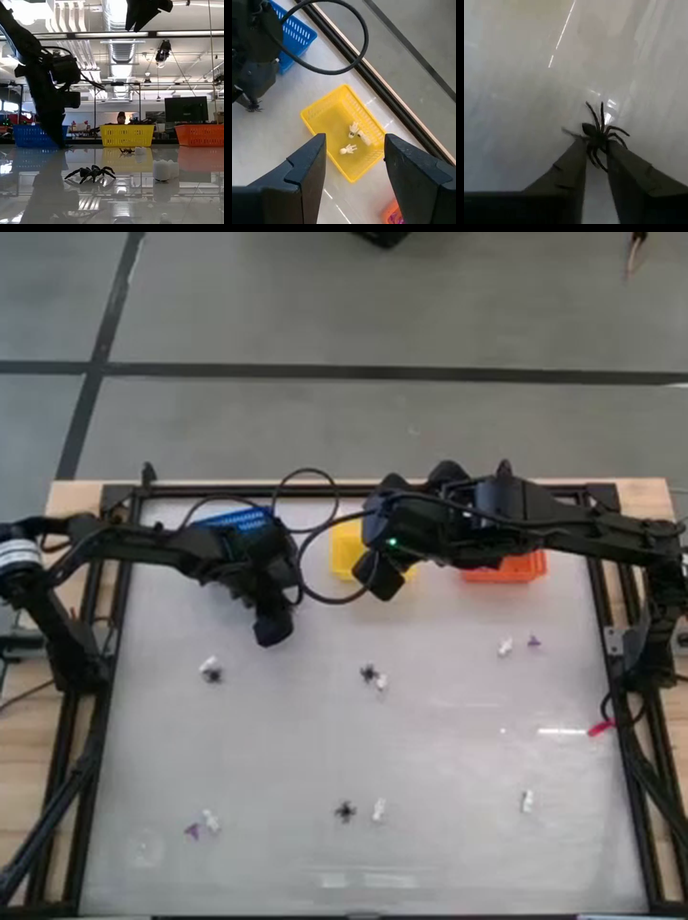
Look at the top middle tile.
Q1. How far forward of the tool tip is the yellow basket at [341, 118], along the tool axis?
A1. 29.7cm

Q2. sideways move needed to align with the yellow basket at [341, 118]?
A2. left by 0.9cm

